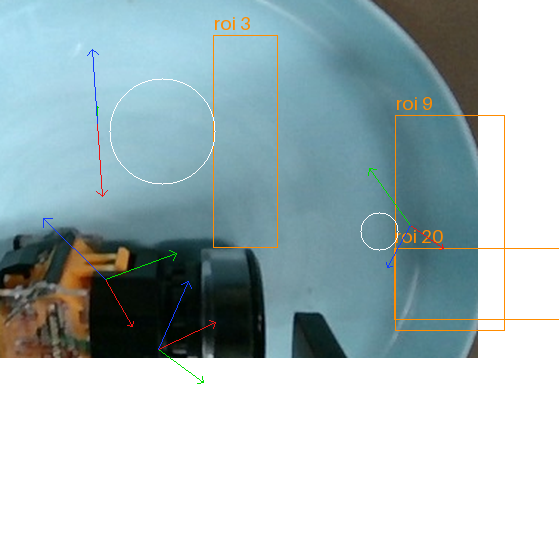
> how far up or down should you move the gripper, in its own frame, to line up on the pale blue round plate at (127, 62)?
The gripper-frame vertical offset from the gripper line to the pale blue round plate at (127, 62) comes out to 8.0cm up.
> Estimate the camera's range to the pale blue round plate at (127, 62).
The pale blue round plate at (127, 62) appears at a camera distance of 14.1cm.
